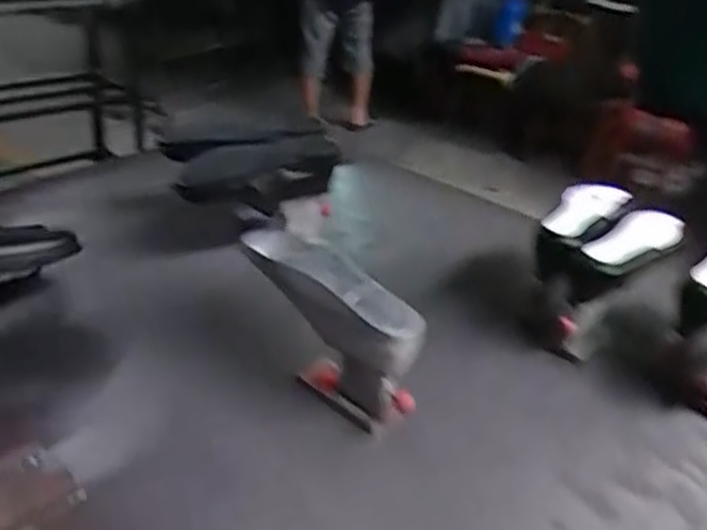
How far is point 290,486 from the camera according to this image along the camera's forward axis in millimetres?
778

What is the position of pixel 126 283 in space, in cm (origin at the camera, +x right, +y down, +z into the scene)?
(-38.2, 3.1, 114.9)

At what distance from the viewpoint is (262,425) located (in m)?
0.839

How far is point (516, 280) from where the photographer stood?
1.192 meters

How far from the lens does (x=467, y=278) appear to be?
122.0 cm

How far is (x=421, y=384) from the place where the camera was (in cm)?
87.1

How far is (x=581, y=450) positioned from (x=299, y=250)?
0.453m

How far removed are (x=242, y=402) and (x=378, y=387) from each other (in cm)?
17.8

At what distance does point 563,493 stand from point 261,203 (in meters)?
0.650

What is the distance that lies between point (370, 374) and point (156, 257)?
19.94 inches

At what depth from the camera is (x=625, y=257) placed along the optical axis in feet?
3.317

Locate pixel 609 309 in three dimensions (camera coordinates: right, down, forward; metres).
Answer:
(0.407, 0.071, 1.084)

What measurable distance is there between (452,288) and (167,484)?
2.057 feet

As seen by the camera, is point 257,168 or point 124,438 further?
point 257,168

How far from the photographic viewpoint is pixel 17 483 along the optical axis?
739 millimetres

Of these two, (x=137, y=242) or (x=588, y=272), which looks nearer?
(x=588, y=272)

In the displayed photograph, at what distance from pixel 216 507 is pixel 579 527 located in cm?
42.4

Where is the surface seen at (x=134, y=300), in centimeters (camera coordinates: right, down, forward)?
(-36.9, 5.9, 114.6)

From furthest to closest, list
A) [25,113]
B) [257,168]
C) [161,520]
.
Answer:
[25,113] > [257,168] > [161,520]

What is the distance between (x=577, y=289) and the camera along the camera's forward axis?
104.6 cm

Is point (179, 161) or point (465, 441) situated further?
point (179, 161)

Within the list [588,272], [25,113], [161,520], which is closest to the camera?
[161,520]

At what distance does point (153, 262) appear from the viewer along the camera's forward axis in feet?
3.861
